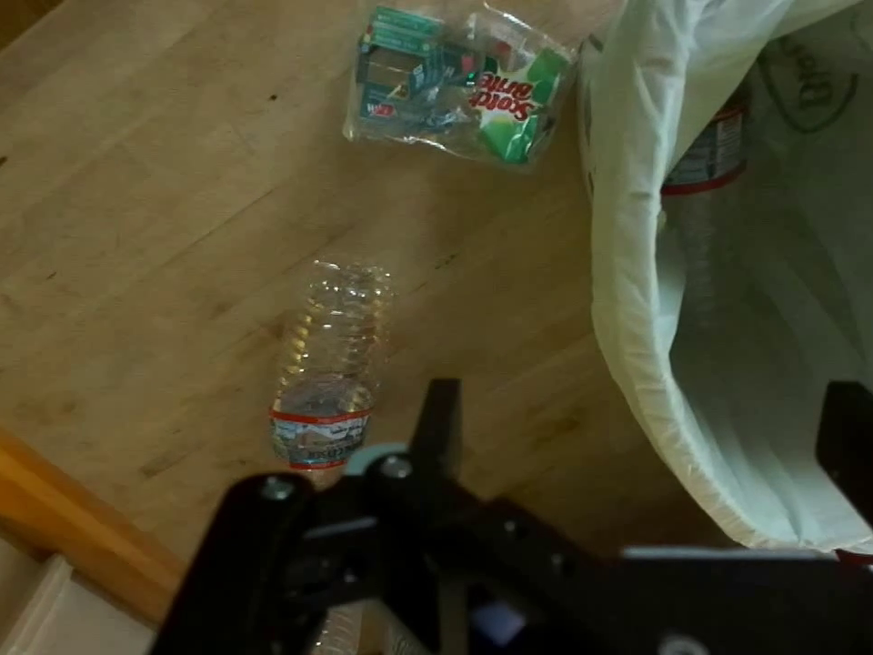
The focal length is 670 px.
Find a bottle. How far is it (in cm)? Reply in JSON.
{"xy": [336, 335], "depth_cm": 47.3}
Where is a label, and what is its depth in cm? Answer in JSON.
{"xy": [315, 439], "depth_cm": 50.0}
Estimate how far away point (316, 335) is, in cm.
47.1
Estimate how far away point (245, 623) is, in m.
0.080
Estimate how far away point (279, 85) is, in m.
0.388
